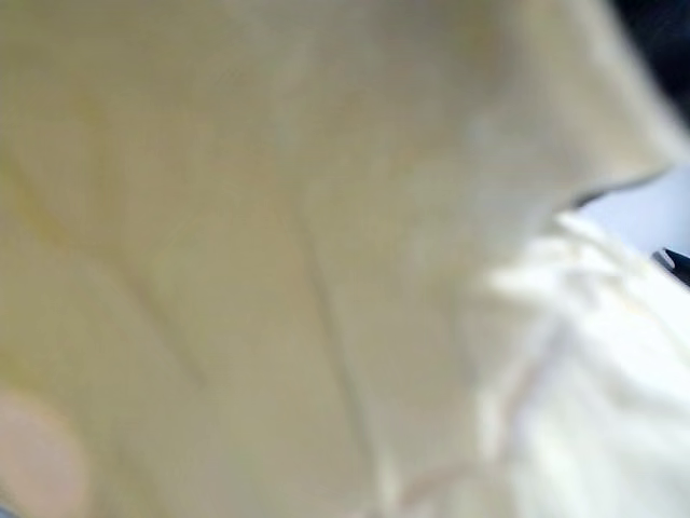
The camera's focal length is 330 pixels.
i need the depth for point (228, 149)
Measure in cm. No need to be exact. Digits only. 14
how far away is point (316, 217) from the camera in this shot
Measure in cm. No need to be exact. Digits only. 16
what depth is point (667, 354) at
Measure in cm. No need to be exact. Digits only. 17
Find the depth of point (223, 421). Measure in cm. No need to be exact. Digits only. 15
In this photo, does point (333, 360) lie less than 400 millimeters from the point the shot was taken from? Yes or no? yes
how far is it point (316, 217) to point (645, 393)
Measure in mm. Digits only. 185
